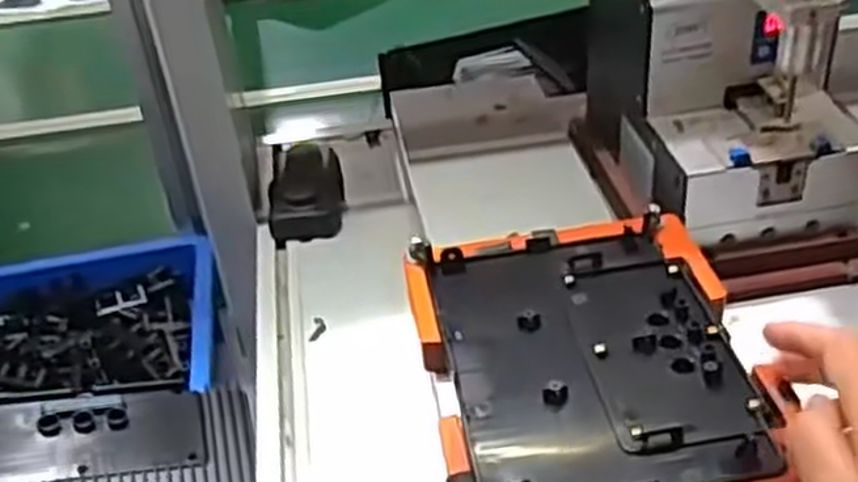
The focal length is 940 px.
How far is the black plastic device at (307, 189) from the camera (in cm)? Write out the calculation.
Edges: (307, 142), (307, 242)
Actual span ≈ 7.4 cm
Span in the image = 242 - 142 = 100 px
Distance = focal length · actual span / span in the image = 940 · 7.4 / 100 = 69.6 cm
